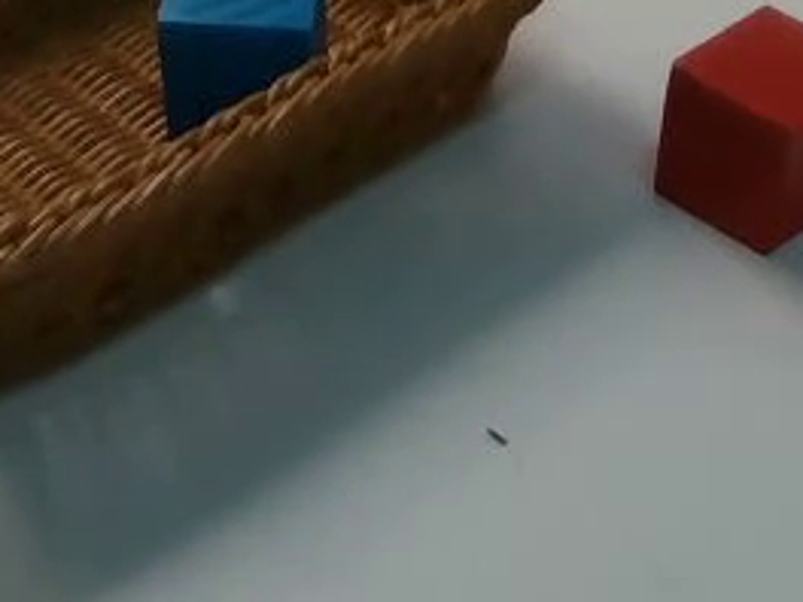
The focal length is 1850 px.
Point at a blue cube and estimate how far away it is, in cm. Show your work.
Pixel: (238, 19)
Endpoints: (159, 36), (323, 36)
Size in the image = 323 − 159 = 164 px
Real size ≈ 5.2 cm
Distance from the camera = focal length × real size ÷ size in the image = 1850 × 5.2 ÷ 164 = 58.7 cm
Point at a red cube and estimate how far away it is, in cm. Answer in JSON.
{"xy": [768, 110], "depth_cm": 57.5}
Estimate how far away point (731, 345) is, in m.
0.575
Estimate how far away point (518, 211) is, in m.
0.622
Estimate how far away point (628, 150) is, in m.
0.646
